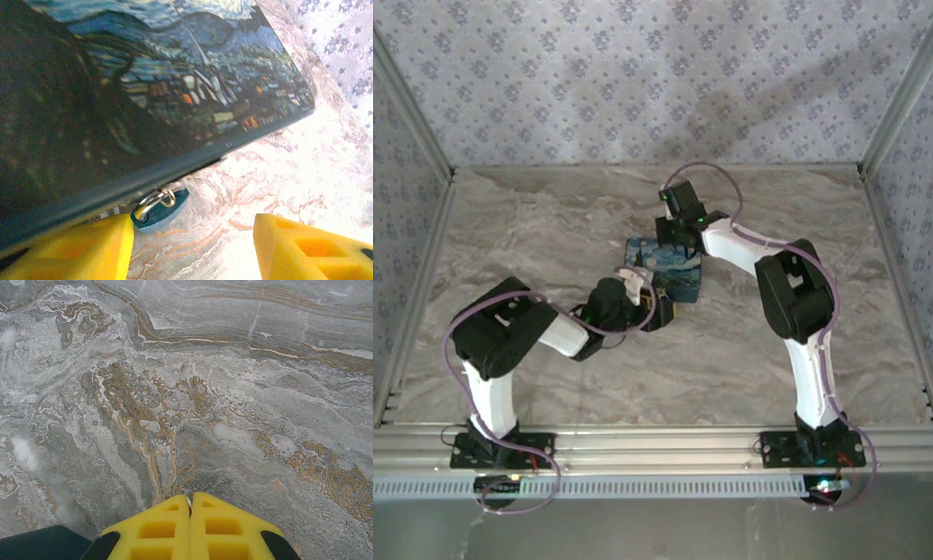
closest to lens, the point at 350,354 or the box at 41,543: The box at 41,543
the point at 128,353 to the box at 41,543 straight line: 14.2 cm
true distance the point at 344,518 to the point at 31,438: 22.2 cm
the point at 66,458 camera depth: 16.5 cm
